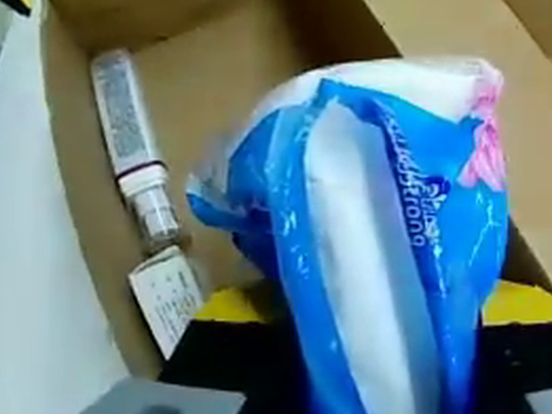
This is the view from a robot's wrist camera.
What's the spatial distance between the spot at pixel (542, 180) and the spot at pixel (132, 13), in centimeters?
~24.5 centimeters
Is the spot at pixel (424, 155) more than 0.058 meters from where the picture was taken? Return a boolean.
true
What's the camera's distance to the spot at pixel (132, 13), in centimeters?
It's roughly 24.6 centimeters from the lens.
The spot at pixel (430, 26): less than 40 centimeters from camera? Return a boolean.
true
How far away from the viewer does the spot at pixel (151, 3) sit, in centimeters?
I'd say 24.6 centimeters.
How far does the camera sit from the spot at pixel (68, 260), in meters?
The spot at pixel (68, 260) sits about 0.257 meters away.
